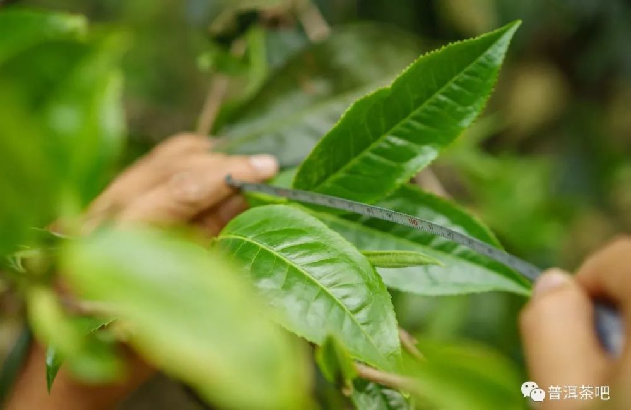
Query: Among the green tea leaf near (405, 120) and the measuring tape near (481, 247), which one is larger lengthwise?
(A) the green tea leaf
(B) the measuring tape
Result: (B)
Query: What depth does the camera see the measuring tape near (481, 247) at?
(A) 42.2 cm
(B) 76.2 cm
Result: (A)
